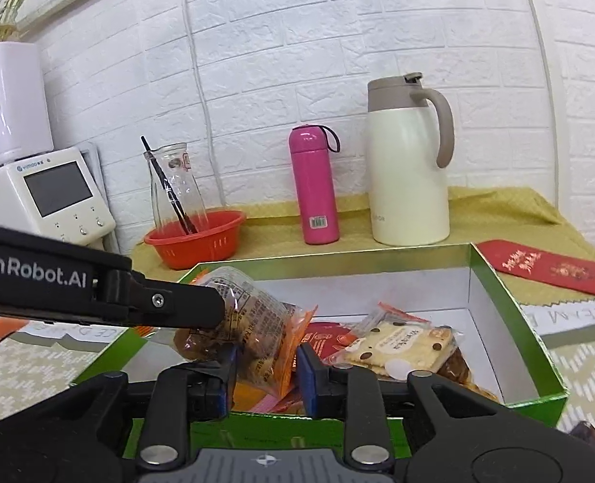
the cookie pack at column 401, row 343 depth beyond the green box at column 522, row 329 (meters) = 0.035
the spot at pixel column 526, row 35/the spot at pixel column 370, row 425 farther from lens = spot at pixel column 526, row 35
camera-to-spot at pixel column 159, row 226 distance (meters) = 0.602
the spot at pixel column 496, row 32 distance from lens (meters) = 0.500
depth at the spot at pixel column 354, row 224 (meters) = 0.648
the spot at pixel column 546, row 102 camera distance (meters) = 0.518
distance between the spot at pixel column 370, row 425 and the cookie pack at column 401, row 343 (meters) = 0.163
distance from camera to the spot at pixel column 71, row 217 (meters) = 0.635
